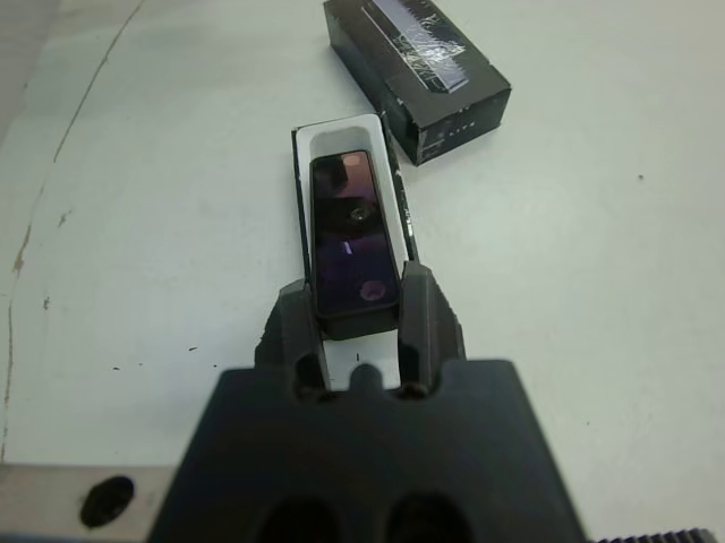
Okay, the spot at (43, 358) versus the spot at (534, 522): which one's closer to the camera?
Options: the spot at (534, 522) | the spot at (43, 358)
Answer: the spot at (534, 522)
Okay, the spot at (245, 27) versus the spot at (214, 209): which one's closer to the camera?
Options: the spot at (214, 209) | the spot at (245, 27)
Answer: the spot at (214, 209)
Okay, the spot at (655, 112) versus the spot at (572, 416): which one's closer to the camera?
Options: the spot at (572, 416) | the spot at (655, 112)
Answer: the spot at (572, 416)
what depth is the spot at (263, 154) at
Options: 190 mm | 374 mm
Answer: 190 mm
